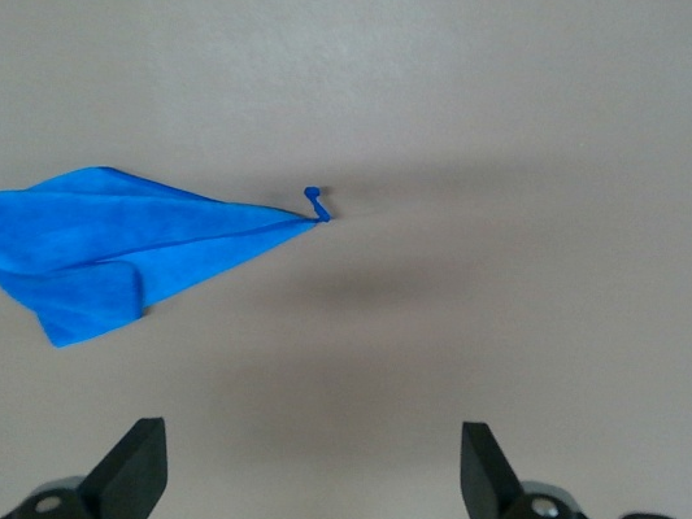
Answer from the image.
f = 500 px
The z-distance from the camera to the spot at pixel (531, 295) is 47.8cm.
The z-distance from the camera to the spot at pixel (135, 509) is 13.1cm.
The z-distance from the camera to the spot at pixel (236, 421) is 51.5cm.
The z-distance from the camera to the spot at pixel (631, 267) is 47.1cm.
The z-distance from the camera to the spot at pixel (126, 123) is 42.9cm.
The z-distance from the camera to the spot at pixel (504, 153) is 43.9cm.
